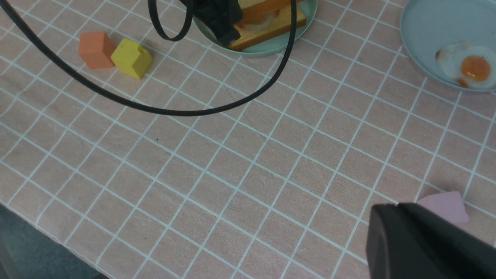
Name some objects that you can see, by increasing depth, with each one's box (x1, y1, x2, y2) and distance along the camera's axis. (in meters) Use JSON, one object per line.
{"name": "pink block", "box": [417, 191, 469, 224], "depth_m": 0.384}
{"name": "yellow block", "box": [111, 38, 152, 79], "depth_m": 0.475}
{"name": "fried egg", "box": [436, 41, 496, 90], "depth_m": 0.476}
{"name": "orange block", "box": [78, 31, 116, 69], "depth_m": 0.480}
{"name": "bread slice", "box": [229, 6, 307, 51], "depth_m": 0.502}
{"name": "green plate", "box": [193, 0, 318, 57], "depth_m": 0.509}
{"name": "blue plate", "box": [400, 0, 496, 93], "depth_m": 0.511}

